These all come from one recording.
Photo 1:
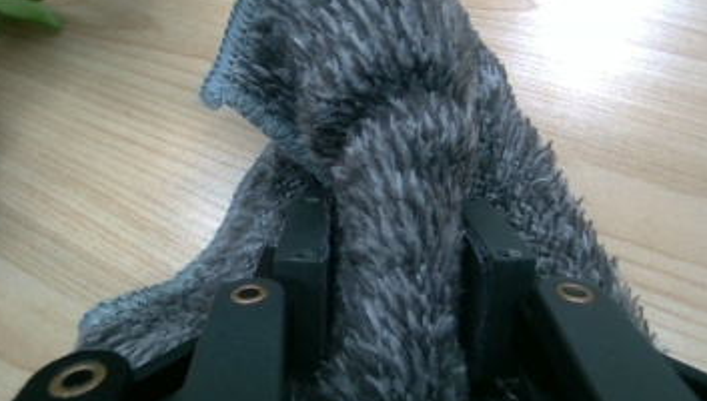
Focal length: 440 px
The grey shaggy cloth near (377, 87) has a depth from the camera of 80 mm.
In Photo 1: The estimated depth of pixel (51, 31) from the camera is 164 mm.
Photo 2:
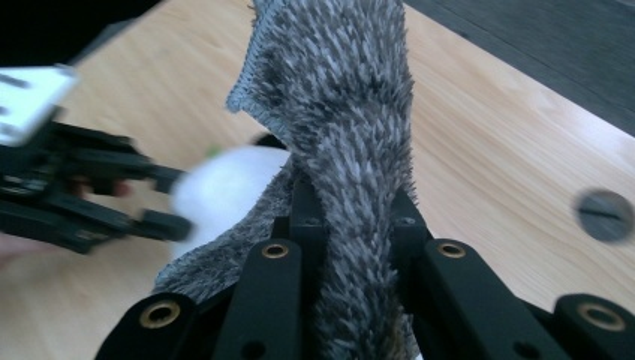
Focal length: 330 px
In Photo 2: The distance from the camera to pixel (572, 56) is 1082 mm.
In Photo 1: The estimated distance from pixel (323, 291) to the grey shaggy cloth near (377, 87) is 38 mm.
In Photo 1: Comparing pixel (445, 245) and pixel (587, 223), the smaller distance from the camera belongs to pixel (445, 245).
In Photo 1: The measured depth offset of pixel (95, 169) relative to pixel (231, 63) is 39 mm.
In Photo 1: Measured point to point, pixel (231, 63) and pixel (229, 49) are 3 mm apart.
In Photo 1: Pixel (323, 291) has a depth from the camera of 70 mm.
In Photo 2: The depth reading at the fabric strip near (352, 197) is 78 mm.
